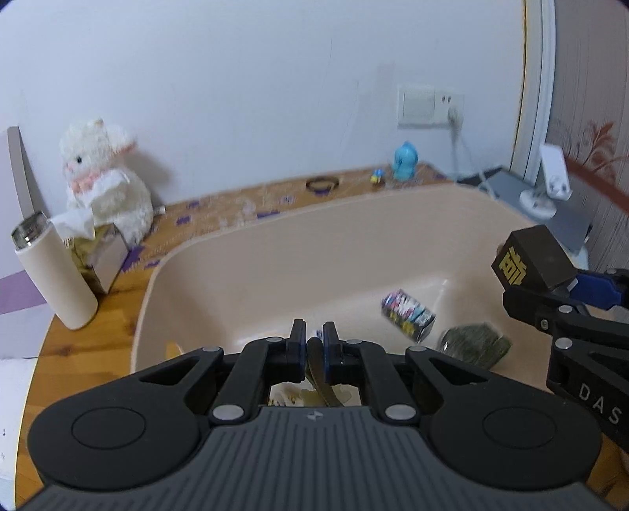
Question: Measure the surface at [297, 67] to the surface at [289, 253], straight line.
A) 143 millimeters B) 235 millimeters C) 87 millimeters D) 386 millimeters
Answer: D

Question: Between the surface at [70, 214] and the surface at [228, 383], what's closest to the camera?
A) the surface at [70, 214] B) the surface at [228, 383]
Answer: B

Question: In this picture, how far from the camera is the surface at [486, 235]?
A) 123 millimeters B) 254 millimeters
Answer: B

